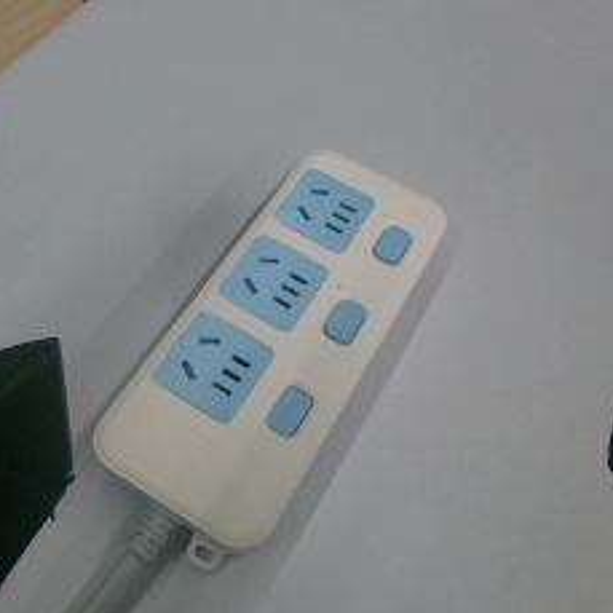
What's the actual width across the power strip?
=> 71 millimetres
